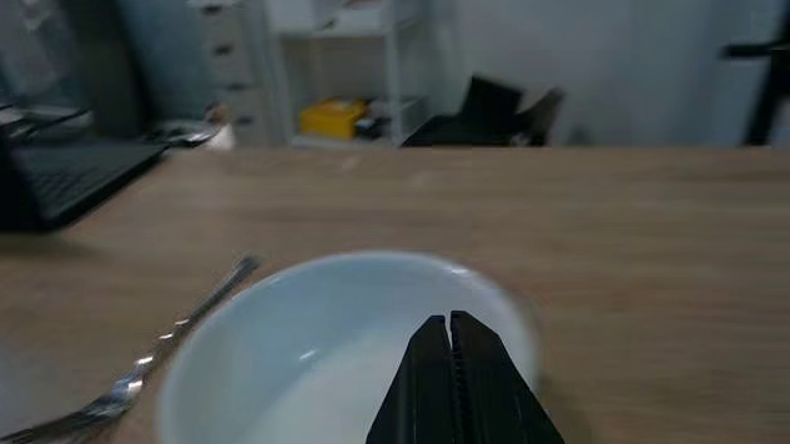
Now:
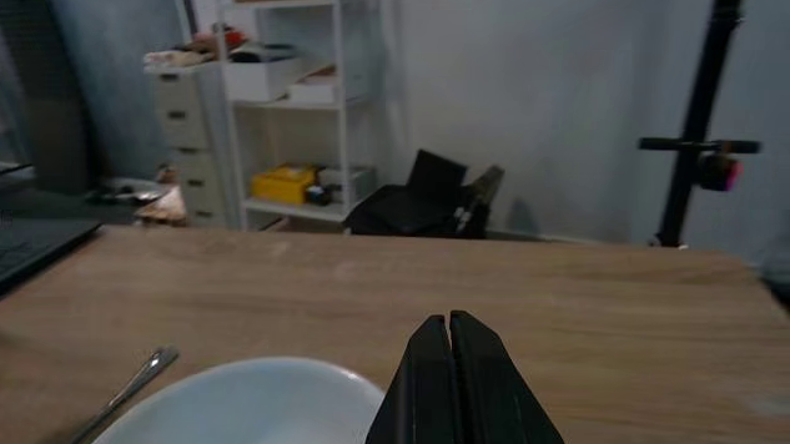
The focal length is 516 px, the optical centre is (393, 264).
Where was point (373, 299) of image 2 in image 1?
[454, 206]
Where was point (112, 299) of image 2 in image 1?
[188, 214]
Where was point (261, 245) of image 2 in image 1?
[329, 159]
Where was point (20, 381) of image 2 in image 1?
[113, 287]
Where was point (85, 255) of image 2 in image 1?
[156, 175]
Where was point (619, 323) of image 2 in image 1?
[731, 221]
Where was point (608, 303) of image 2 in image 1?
[715, 202]
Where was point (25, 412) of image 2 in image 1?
[122, 313]
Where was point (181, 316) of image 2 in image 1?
[258, 226]
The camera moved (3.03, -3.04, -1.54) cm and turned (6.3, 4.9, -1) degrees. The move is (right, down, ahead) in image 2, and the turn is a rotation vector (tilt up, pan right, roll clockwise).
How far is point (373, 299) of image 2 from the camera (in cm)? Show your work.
Same point in image 1: (454, 206)
Lens distortion: small
Without the rotation = (454, 206) rotated by (-6.3, -4.9, 1) degrees = (410, 264)
Parallax in x = 410 - 373 = 37 px
Pixels from centre = 410 - 393 = 17 px
Depth = (focal length * move right - pixels from centre * move ahead) / parallax = (516 * 3.03 - 17 * (-1.54)) / 37 = (1563.48 - (-26.18)) / 37 = 1589.66 / 37 = 43.0 cm
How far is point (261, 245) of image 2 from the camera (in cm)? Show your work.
Same point in image 1: (329, 159)
Lens distortion: small
Without the rotation = (329, 159) rotated by (-6.3, -4.9, 1) degrees = (286, 215)
Parallax in y = 215 - 245 = -30 px
Pixels from centre = 215 - 264 = -49 px
Depth = (focal length * move down - pixels from centre * move ahead) / parallax = (516 * (-3.04) - (-49) * (-1.54)) / (-30) = (-1568.64 - 75.46) / (-30) = -1644.1 / (-30) = 54.8 cm
